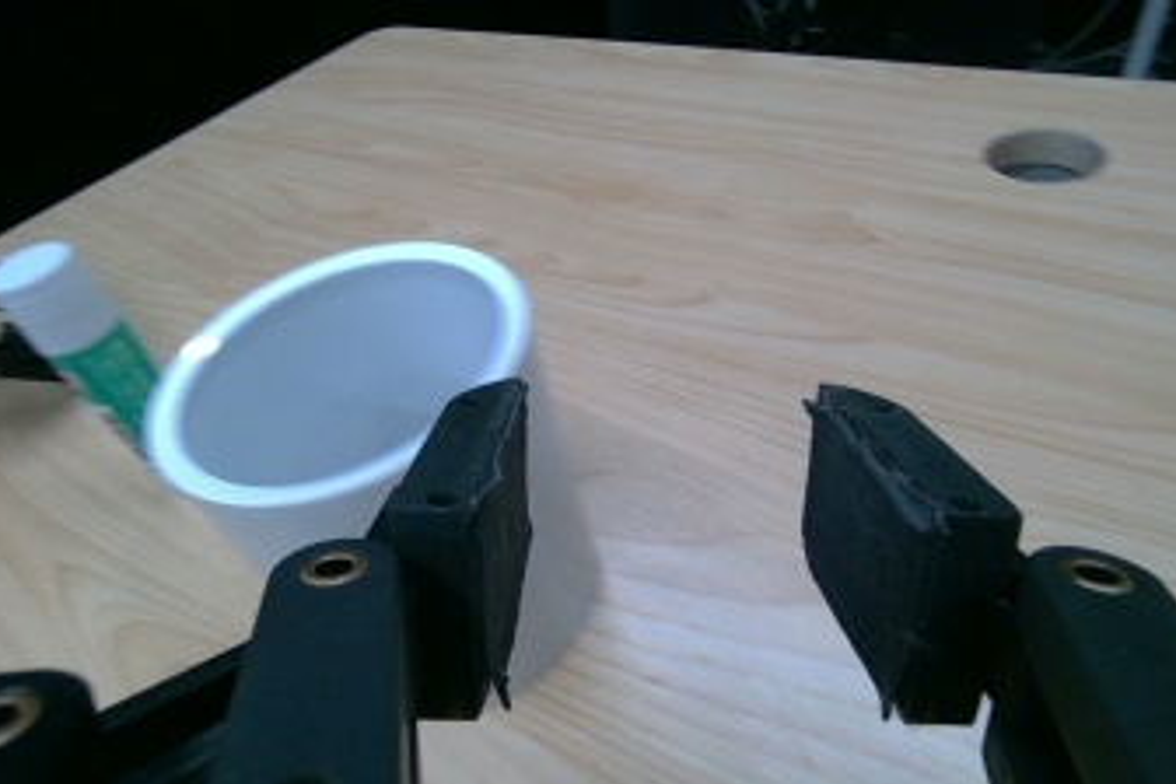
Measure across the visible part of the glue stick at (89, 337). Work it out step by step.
Real size ≈ 2.4 cm
Endpoints: (57, 367), (116, 313)
Size in pixels = √((116 - 57)² + (367 - 313)²) = 80 px
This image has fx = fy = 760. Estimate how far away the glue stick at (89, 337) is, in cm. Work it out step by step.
Distance = focal length × real size / size in pixels = 760 × 2.4 / 80 = 22.8 cm
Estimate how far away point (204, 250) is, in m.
0.423
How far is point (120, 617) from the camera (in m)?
0.248
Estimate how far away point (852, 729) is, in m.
0.184
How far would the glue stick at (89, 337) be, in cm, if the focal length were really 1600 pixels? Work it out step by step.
Distance = focal length × real size / size in pixels = 1600 × 2.4 / 80 = 48.0 cm
